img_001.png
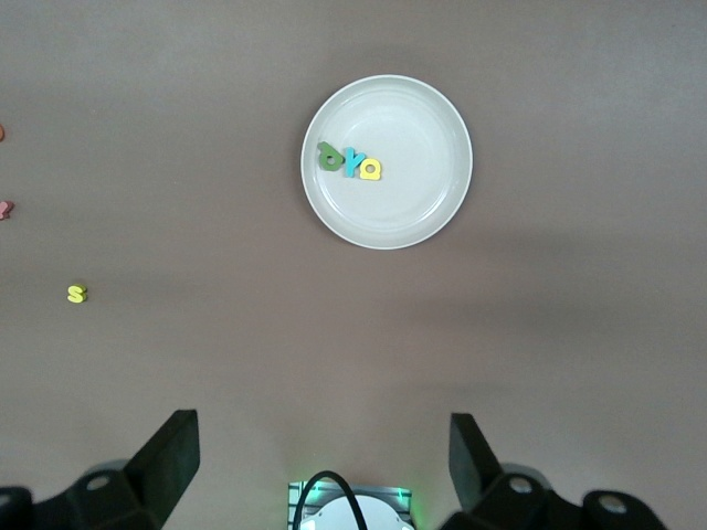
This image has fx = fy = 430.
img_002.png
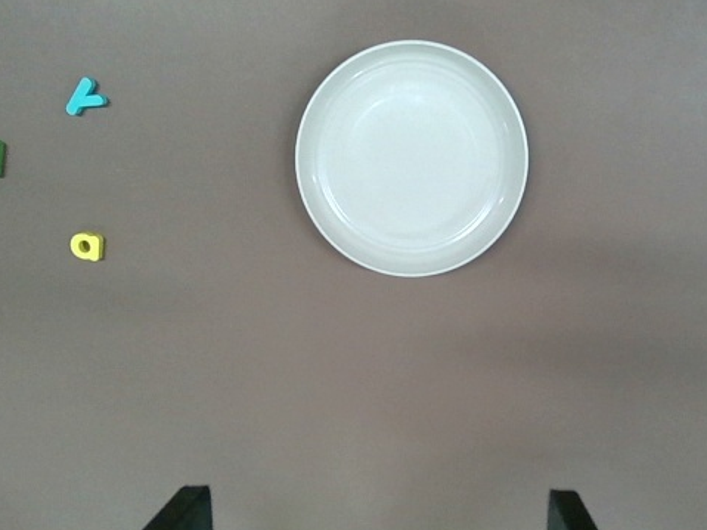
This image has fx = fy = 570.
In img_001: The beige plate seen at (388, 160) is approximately 20 cm in width.
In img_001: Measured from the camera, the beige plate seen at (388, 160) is 51 cm away.
